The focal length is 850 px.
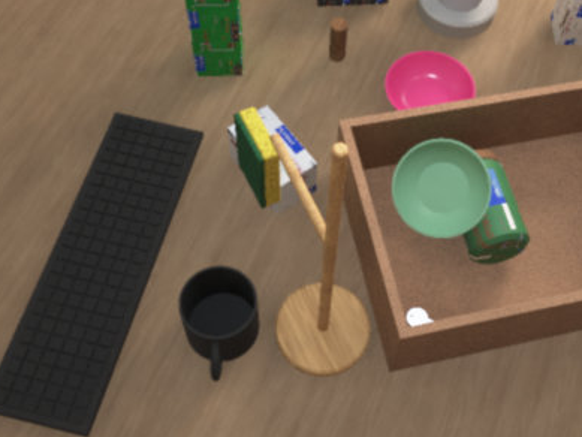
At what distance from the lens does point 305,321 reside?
106.7 cm

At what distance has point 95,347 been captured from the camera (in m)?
1.052

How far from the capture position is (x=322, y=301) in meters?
0.977

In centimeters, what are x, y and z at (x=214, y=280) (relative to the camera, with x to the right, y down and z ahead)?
(-9.3, 7.6, 105.8)

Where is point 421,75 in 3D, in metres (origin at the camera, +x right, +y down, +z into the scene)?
(0.196, -0.215, 1.258)

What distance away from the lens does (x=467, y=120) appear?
1.121 meters

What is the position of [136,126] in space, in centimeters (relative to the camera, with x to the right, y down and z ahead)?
(-21.5, -12.9, 120.0)

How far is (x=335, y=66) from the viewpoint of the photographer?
4.174 ft

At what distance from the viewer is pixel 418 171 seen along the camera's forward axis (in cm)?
109.2

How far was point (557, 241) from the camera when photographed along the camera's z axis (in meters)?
1.131

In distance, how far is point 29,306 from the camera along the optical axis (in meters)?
1.078

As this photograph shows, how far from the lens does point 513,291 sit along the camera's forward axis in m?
1.097
